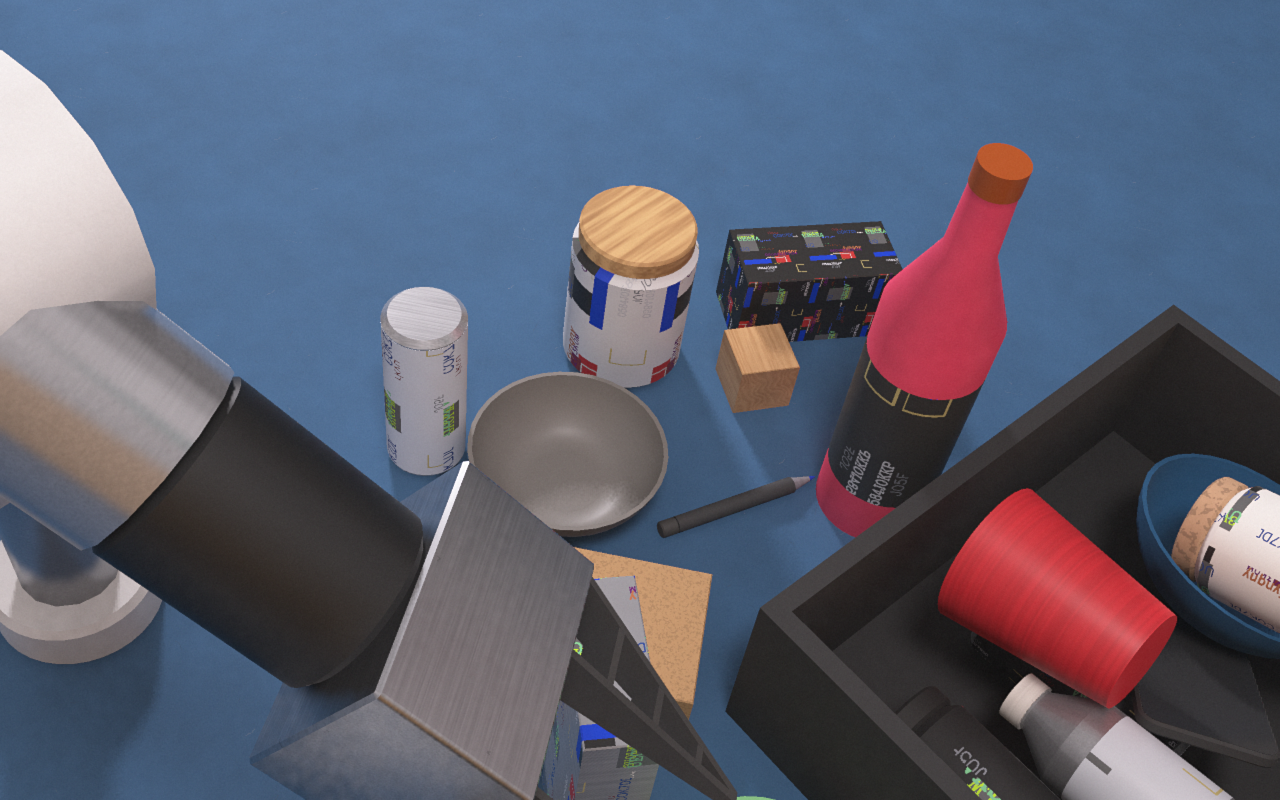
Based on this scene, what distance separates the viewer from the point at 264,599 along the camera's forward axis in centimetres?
32.6

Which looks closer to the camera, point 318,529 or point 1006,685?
point 318,529

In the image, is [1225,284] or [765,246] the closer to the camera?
[765,246]

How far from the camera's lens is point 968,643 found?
873 mm

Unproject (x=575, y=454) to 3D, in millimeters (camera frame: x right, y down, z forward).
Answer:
(-44, 38, 935)

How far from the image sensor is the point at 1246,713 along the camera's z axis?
768 mm

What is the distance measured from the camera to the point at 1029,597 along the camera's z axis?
0.737 m

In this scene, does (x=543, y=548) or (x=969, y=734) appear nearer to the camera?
(x=543, y=548)

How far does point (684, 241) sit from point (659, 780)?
1.144 ft

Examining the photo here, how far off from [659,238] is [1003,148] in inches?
10.19

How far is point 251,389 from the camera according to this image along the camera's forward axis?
1.107 feet

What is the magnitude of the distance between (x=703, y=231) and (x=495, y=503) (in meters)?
0.751

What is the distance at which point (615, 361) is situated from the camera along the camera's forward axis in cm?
95.6

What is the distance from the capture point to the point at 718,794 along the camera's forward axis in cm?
43.2

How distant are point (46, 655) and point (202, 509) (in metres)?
0.544

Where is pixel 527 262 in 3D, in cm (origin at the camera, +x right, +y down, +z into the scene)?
(-8.8, -10.7, 105.7)

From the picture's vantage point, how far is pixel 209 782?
76.1 cm
